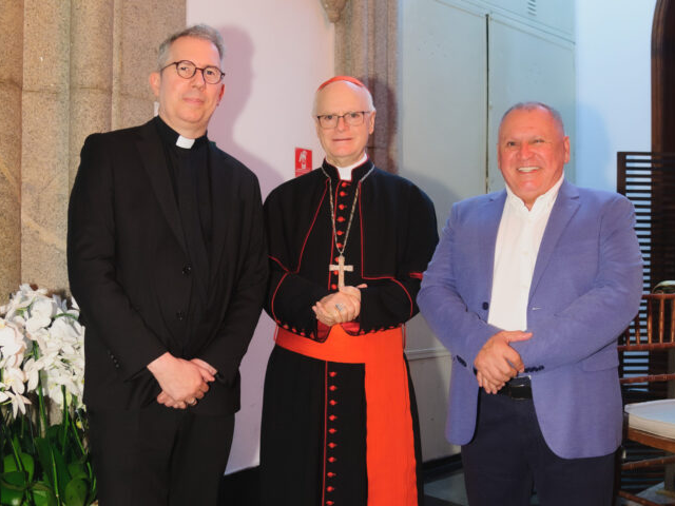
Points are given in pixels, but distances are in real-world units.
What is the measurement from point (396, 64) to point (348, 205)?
204 centimetres

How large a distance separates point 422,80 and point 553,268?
9.18 feet

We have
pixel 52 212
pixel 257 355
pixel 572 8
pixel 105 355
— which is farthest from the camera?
pixel 572 8

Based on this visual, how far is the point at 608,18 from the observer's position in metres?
5.65

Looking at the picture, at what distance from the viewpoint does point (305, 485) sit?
7.77 feet

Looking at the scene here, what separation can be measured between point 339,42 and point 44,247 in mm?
2182

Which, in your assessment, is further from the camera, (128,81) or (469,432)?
(128,81)

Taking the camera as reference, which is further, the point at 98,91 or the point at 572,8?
the point at 572,8

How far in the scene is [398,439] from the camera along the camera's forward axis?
2403 millimetres

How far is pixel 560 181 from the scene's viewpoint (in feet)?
7.09

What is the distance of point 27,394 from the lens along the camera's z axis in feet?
8.24

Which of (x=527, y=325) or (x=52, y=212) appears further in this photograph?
(x=52, y=212)

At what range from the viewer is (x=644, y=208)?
5.07 m

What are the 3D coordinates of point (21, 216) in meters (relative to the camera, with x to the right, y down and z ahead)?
(-1.15, -0.13, 2.69)

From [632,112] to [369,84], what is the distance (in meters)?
2.52

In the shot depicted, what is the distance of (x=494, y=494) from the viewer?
2078 millimetres

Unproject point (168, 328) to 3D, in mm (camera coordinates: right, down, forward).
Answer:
(-447, 199, 1956)

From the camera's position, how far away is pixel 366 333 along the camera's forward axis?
2.39 meters

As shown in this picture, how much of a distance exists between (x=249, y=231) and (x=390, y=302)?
0.52m

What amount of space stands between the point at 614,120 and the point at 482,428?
425cm

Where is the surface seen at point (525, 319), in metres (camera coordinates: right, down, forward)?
(0.52, 0.19, 2.05)

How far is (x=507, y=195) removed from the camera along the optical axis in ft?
7.41

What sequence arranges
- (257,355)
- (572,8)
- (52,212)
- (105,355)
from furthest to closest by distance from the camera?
(572,8) → (257,355) → (52,212) → (105,355)
